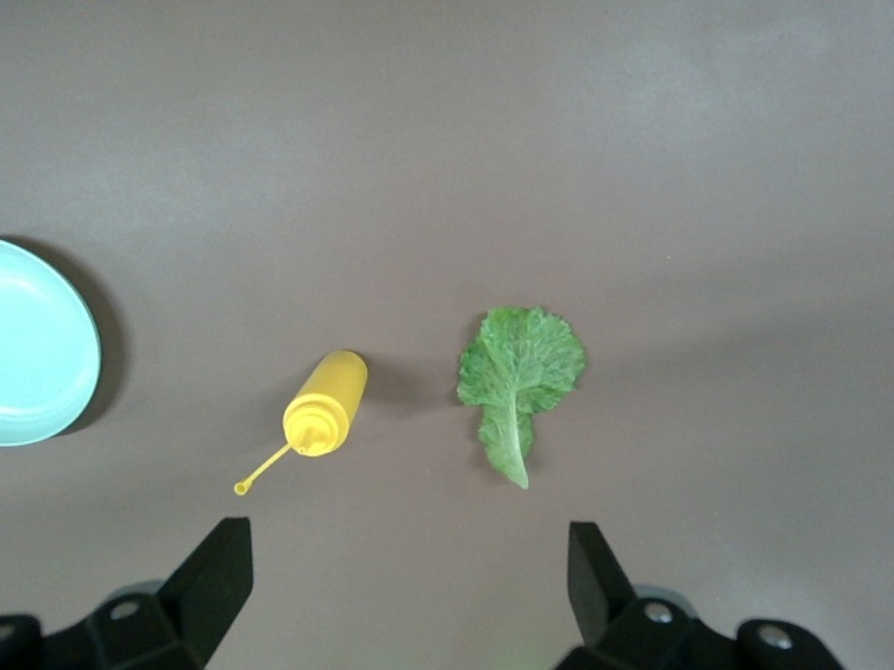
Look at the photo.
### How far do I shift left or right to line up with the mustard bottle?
left: 3.0in

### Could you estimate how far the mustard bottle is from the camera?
15.1in

